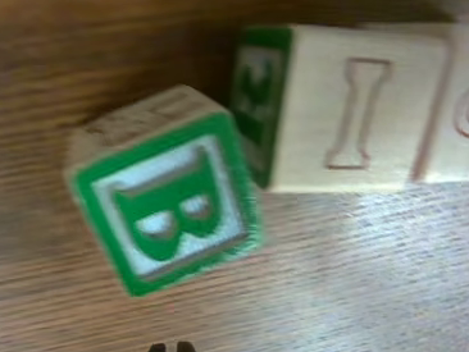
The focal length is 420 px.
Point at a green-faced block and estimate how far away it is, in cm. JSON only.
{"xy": [155, 172], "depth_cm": 7.4}
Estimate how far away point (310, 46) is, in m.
0.070
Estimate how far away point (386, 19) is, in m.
0.101
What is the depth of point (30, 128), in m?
0.095
